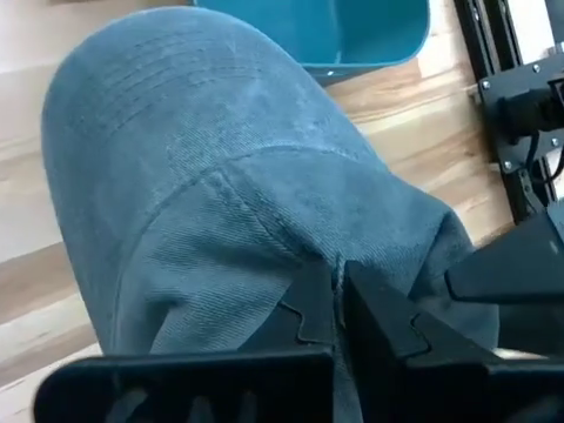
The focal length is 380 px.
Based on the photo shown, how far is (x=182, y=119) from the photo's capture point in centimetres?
12.4

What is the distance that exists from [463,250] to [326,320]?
0.265ft

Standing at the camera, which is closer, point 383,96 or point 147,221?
point 147,221

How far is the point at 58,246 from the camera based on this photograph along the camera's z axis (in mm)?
317

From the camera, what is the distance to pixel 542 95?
0.43m

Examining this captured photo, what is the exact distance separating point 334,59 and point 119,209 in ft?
1.12

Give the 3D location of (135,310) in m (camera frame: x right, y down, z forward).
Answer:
(-0.042, 0.029, 0.114)

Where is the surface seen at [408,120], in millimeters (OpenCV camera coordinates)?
(152, -110, 447)

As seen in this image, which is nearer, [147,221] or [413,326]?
[413,326]

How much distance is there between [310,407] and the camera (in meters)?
0.04

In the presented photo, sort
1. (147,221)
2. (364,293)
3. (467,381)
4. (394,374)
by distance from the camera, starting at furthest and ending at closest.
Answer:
1. (147,221)
2. (364,293)
3. (394,374)
4. (467,381)

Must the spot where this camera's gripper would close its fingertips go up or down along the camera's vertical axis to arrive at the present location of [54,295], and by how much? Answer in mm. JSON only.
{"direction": "down", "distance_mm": 46}

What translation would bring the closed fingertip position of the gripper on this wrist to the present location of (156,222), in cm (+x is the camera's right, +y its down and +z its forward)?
(-5.6, -1.7, 0.7)

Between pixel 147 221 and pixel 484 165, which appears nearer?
pixel 147 221

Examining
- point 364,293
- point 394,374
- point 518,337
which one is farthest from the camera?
point 518,337

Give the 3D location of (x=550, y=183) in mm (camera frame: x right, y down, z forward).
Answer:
(382, -40, 507)

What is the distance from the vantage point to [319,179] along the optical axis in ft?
0.37

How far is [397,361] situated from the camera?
0.194 feet

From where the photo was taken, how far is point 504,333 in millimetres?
146

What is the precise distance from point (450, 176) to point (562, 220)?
38.2 centimetres

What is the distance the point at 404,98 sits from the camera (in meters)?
0.45

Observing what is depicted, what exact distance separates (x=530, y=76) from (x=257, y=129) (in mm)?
523

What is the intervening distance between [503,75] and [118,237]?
51.8cm

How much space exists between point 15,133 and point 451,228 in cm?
32.5

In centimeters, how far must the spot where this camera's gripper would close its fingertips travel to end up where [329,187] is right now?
2.8

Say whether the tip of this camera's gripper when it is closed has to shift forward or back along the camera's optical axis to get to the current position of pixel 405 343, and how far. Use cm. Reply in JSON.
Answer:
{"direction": "back", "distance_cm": 4.7}

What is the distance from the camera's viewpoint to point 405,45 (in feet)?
1.07
